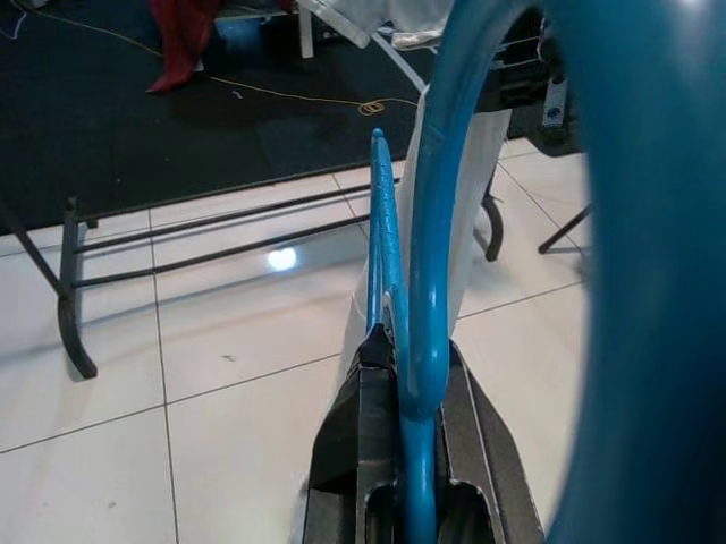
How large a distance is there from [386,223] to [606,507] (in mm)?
99

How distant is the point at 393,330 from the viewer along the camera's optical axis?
90mm

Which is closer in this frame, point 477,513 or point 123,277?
point 477,513

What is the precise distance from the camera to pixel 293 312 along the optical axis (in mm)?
983

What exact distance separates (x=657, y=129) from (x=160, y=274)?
1100mm

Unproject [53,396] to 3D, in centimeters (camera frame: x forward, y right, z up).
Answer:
(84.0, -57.6, -23.1)

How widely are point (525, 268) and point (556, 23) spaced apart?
1.13 metres

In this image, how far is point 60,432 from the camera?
0.80 meters

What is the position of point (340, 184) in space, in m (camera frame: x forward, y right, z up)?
(1.270, -0.068, 0.243)

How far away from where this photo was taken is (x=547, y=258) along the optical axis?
3.754ft

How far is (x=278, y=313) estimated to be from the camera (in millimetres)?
979

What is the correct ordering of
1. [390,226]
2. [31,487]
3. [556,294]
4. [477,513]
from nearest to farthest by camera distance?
[477,513] < [390,226] < [31,487] < [556,294]

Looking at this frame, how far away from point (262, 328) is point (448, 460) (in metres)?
0.92

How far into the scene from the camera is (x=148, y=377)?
875 mm

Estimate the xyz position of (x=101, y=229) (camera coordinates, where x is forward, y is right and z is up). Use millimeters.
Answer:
(1109, -644, 103)

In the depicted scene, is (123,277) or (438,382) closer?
(438,382)

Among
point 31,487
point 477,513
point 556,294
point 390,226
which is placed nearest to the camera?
point 477,513

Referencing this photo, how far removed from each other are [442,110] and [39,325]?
1105 millimetres

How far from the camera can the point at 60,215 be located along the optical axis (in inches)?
43.78

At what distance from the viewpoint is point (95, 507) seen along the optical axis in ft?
2.41

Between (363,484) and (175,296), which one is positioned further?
(175,296)

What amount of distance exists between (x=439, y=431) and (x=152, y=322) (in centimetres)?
99.5

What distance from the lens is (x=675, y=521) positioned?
0.173 feet
